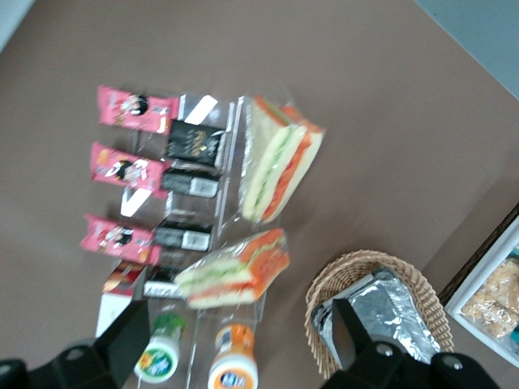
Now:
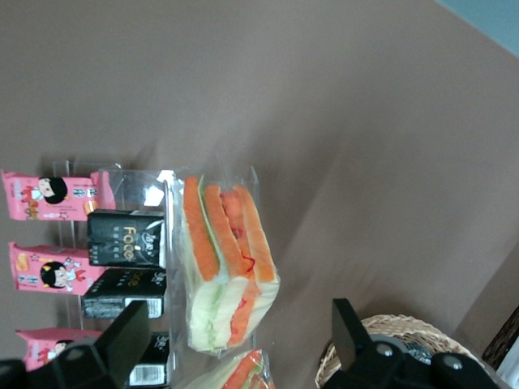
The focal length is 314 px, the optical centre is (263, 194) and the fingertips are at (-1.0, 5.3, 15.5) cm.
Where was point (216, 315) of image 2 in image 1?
[276, 163]
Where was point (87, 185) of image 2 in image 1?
[165, 104]
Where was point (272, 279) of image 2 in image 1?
[321, 133]
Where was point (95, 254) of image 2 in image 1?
[171, 148]
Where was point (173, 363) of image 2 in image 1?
[216, 233]
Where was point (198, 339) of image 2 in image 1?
[251, 195]
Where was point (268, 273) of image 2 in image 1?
[318, 130]
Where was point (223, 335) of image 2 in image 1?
[267, 196]
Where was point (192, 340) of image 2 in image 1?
[246, 197]
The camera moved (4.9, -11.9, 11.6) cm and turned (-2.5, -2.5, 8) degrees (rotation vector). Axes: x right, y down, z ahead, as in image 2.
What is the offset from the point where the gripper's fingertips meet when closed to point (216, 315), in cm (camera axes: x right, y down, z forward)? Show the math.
Same point in image 1: (276, 163)
Lens distortion: small
Without the rotation = (276, 163) rotated by (2.5, 2.5, -8) degrees = (284, 147)
Parallax in y = 147 − 315 = -168 px
Pixels from centre = 147 − 194 = -47 px
Depth = (focal length × move down − pixels from centre × move ahead) ÷ parallax = (314 × (-11.9) − (-47) × 11.6) ÷ (-168) = (-3736.6 − (-545.2)) ÷ (-168) = -3191.4 ÷ (-168) = 19.0 cm
Right of the camera = (x − centre x) × depth ÷ focal length = (216 − 263) × 19.0 ÷ 314 = -2.8 cm
Down from the camera = (y − centre y) × depth ÷ focal length = (315 − 194) × 19.0 ÷ 314 = 7.3 cm
From the fingertips = (right, down, depth) − fingertips = (-2.8, 7.3, 19.0) − (-1.0, 5.3, 15.5) = (-1.8, 2.0, 3.5) cm
Is that point where the fingertips would close? no
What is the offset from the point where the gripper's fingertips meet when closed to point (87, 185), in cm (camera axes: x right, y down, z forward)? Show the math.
Same point in image 1: (165, 104)
Lens distortion: small
Without the rotation = (165, 104) rotated by (2.5, 2.5, -8) degrees = (166, 104)
Parallax in y = 104 − 185 = -81 px
Pixels from centre = 104 − 194 = -90 px
Depth = (focal length × move down − pixels from centre × move ahead) ÷ parallax = (314 × (-11.9) − (-90) × 11.6) ÷ (-81) = (-3736.6 − (-1044)) ÷ (-81) = -2692.6 ÷ (-81) = 33.2 cm
Right of the camera = (x − centre x) × depth ÷ focal length = (87 − 263) × 33.2 ÷ 314 = -18.6 cm
Down from the camera = (y − centre y) × depth ÷ focal length = (185 − 194) × 33.2 ÷ 314 = -1.0 cm
From the fingertips = (right, down, depth) − fingertips = (-18.6, -1.0, 33.2) − (-1.0, 5.3, 15.5) = (-17.6, -6.3, 17.7) cm
Is that point where the fingertips would close? no
